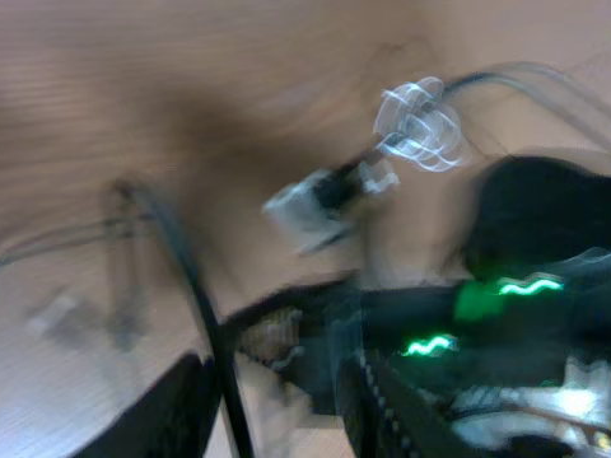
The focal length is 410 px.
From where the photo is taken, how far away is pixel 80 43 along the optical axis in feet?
1.09

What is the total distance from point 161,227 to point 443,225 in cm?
46.3

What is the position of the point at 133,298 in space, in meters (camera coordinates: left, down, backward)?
(0.135, 0.054, -0.315)

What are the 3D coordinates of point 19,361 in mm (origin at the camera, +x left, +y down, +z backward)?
(187, 87, -257)

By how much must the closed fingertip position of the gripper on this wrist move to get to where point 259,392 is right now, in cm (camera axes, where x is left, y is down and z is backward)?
(3.6, 11.4, -27.7)

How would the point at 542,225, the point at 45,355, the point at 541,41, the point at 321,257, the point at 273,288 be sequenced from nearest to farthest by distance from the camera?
the point at 542,225 < the point at 45,355 < the point at 273,288 < the point at 321,257 < the point at 541,41

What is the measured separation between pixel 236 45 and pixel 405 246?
336mm

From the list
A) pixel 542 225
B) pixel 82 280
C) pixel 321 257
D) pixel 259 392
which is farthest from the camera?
pixel 321 257

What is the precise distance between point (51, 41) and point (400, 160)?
459 mm

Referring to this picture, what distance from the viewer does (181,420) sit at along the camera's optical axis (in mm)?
65

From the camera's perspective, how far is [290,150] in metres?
0.47

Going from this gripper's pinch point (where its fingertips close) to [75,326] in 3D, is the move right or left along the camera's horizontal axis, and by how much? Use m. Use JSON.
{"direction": "left", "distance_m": 0.157}

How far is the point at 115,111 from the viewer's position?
34.0 cm

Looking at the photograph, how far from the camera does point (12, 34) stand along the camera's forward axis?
297 mm

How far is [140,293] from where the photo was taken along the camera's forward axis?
1.049ft

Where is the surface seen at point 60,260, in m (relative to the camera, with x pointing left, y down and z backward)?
(0.177, 0.022, -0.286)

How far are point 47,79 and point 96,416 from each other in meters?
0.26

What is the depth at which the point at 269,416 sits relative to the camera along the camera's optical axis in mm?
373

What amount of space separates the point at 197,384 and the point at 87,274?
26.4 centimetres

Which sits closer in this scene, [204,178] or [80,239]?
[80,239]

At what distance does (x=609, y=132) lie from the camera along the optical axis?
0.73m

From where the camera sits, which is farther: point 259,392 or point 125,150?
point 259,392

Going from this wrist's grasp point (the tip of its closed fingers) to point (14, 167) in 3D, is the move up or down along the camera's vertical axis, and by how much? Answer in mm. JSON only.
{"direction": "up", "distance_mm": 78}

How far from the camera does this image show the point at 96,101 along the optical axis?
0.33 metres

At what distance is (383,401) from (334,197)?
183 mm

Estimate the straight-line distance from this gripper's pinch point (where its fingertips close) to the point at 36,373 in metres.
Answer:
0.25

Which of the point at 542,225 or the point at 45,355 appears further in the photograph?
the point at 45,355
